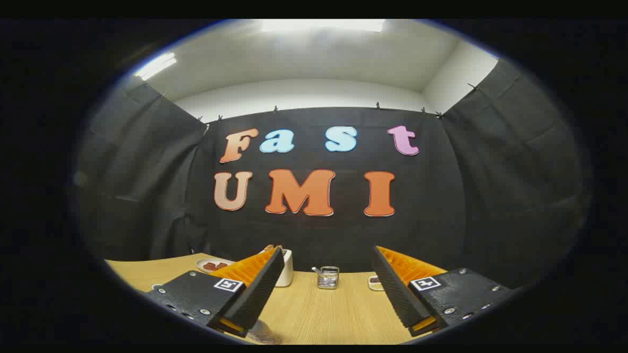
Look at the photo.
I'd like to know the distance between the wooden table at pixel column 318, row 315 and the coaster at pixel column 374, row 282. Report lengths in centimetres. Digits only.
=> 33.7
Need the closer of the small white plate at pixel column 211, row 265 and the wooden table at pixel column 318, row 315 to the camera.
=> wooden table
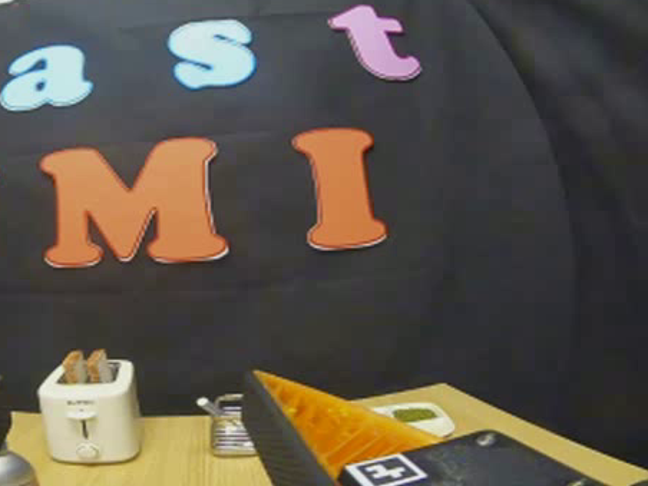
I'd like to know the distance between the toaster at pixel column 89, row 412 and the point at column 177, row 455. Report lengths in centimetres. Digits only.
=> 18.3
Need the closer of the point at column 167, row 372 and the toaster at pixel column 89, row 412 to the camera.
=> toaster at pixel column 89, row 412
